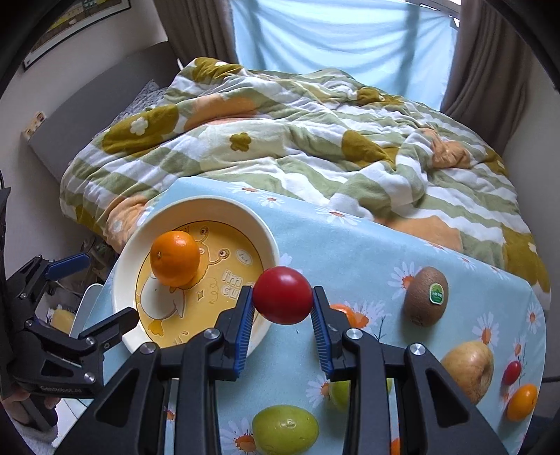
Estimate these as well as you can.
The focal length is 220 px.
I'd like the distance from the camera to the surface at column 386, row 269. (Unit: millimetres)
217
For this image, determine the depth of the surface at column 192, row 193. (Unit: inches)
11.8
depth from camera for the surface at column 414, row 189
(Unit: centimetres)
43.8
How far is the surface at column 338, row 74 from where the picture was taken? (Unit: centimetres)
83.3
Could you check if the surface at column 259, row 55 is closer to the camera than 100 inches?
yes
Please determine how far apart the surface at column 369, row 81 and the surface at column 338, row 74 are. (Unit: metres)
0.282
